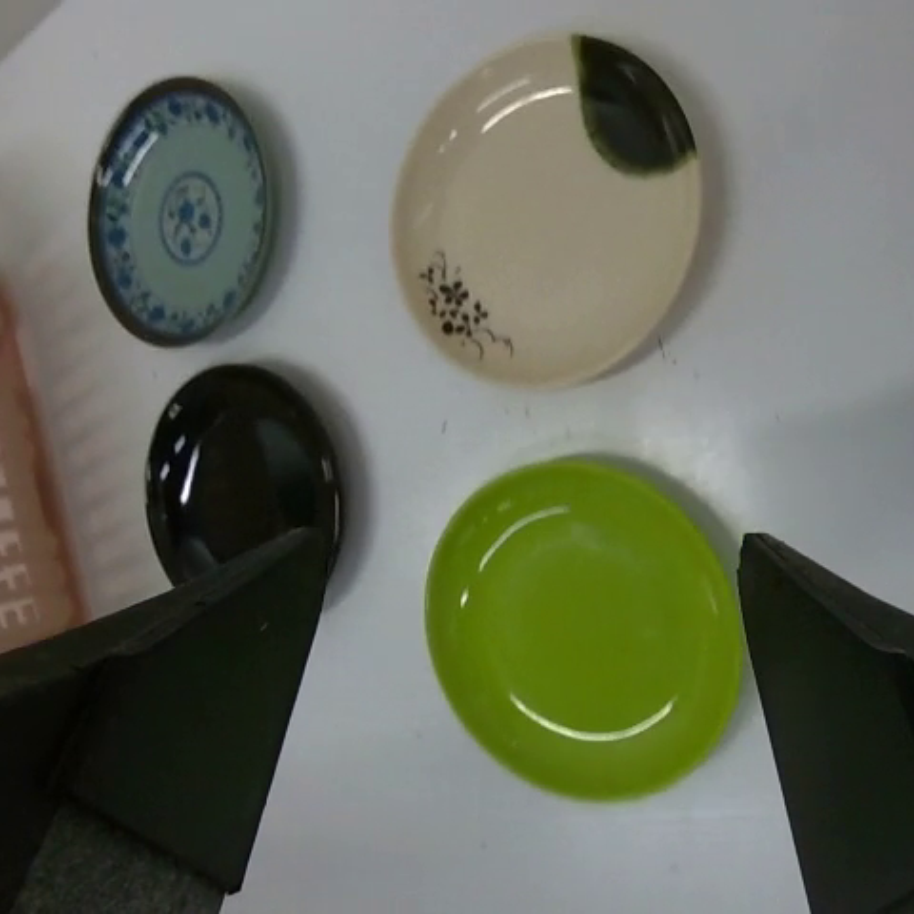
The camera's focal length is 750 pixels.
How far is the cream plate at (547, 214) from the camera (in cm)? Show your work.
True size ≈ 15.0 cm
Opposite edges: (547, 39), (547, 385)
Size in pixels = 385 - 39 = 346 px
Distance = focal length · true size / size in pixels = 750 · 15.0 / 346 = 32.5 cm
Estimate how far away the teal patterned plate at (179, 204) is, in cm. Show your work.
True size ≈ 14.8 cm
Opposite edges: (179, 79), (179, 343)
Size in pixels = 343 - 79 = 264 px
Distance = focal length · true size / size in pixels = 750 · 14.8 / 264 = 42.0 cm
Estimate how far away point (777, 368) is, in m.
0.298
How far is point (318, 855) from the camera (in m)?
0.421
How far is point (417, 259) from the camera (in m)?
0.359
